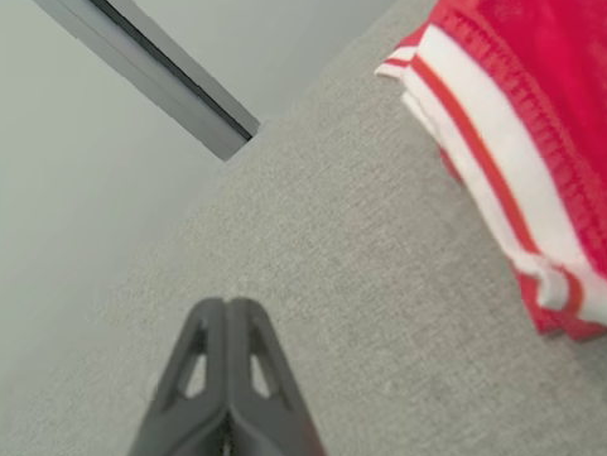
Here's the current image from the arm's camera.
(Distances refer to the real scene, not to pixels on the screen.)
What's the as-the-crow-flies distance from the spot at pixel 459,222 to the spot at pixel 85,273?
~0.660 meters
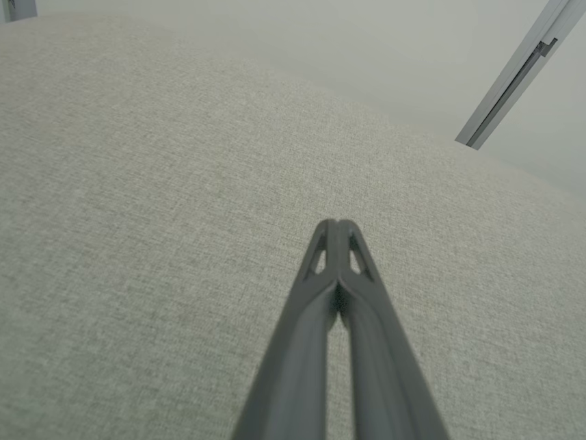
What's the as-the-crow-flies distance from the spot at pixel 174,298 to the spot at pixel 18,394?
~0.060 meters
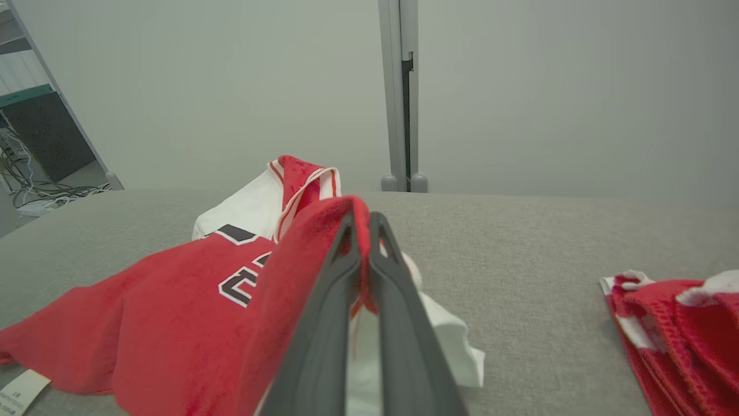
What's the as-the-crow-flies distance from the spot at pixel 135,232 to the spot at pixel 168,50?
~0.519 meters
